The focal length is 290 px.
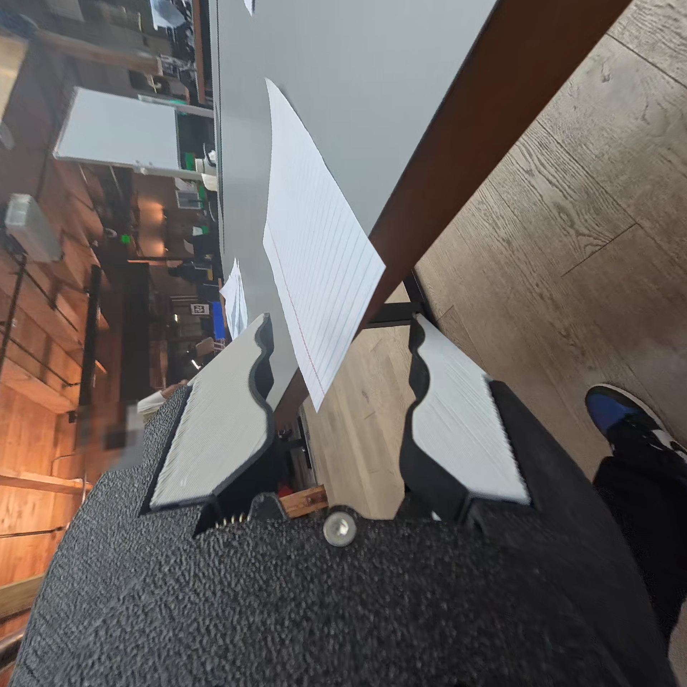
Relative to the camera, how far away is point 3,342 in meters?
3.483

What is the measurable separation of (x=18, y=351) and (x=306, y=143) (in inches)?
235.38

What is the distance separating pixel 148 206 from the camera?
496.8cm

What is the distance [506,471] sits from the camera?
0.065 meters

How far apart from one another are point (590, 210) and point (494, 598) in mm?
884

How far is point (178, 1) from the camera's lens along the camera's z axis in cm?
134.6

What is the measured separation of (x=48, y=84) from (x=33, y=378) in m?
4.482

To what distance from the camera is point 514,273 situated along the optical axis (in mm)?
831

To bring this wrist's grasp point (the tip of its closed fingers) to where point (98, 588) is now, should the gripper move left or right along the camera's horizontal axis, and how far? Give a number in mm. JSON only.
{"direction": "left", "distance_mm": 41}

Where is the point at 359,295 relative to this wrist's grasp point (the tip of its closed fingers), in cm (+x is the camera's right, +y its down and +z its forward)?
(0.7, -0.6, -3.2)

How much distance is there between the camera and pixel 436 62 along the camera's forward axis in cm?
7.0

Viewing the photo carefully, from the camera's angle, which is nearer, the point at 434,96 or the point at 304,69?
the point at 434,96

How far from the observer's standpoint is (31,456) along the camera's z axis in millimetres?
4277

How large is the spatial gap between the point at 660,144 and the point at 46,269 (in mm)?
6688

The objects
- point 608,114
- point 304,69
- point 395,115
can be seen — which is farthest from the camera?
point 608,114

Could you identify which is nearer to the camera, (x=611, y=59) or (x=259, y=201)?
(x=259, y=201)

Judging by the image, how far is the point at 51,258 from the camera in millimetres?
3640

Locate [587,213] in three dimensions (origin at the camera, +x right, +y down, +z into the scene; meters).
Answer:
(0.559, -0.299, 0.660)

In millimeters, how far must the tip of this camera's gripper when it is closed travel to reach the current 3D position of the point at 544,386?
847

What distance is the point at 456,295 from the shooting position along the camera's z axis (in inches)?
40.67

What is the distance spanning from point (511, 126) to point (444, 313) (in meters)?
1.071

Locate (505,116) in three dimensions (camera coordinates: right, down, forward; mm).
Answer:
(43, -61, 77)

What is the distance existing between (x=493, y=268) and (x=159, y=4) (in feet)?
7.053

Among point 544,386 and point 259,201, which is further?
point 544,386

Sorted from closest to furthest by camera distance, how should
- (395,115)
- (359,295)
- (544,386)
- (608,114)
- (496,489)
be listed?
(496,489) < (395,115) < (359,295) < (608,114) < (544,386)

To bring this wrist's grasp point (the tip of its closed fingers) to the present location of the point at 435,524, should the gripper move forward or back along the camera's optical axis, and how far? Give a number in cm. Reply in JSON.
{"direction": "back", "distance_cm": 10.0}

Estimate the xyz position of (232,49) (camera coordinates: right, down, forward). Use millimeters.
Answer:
(-133, -353, 346)
